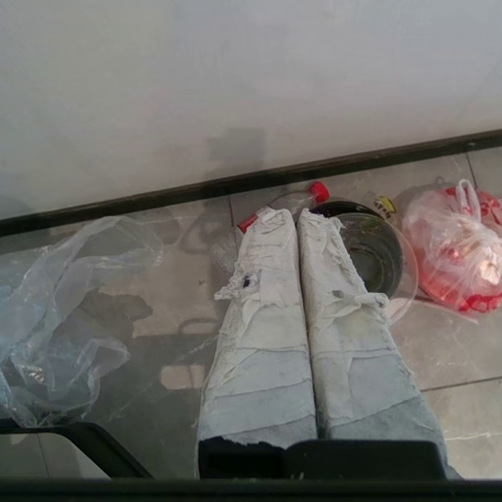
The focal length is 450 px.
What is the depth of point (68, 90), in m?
0.46
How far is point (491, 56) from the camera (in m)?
0.52
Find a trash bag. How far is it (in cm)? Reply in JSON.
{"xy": [484, 241], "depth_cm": 60.9}
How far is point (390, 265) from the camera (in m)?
0.65
